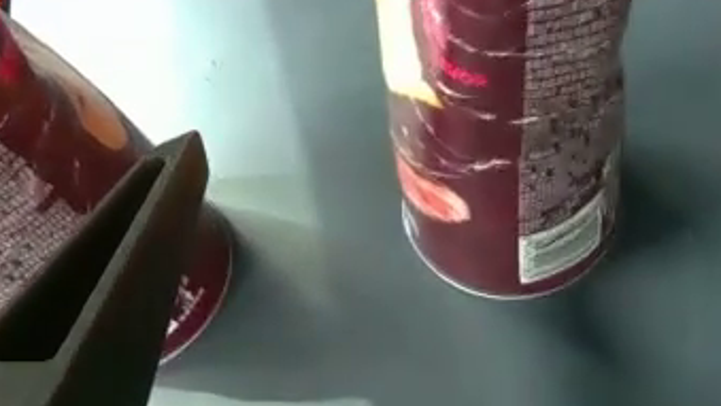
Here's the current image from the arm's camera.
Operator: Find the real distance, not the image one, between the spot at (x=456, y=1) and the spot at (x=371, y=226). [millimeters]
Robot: That's roughly 119mm.
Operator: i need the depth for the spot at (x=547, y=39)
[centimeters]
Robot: 11.7cm.
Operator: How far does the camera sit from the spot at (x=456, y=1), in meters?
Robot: 0.112m from the camera.
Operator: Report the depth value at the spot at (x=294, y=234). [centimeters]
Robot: The camera is 22.7cm from the spot at (x=294, y=234).
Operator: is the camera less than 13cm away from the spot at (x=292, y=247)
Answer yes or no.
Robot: No.
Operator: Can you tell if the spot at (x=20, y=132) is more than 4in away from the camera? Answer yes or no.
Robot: Yes.
